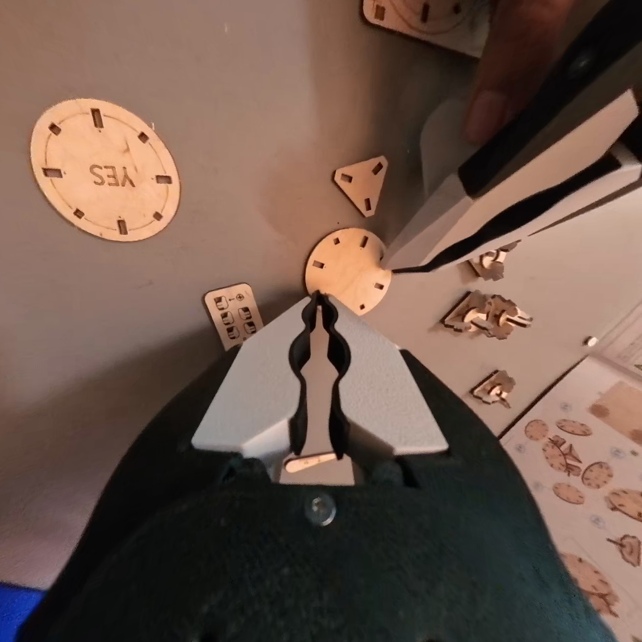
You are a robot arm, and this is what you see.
farther of pixel 487,149 and pixel 34,514: pixel 34,514
range to pixel 48,40 (centimeters): 10
pixel 34,514 to pixel 344,371 dist (centimeters): 23
camera range to pixel 58,352 (centimeters): 14
camera depth of pixel 563,261 (centimeters): 20
nearer the camera, pixel 344,371 or pixel 64,549: pixel 344,371
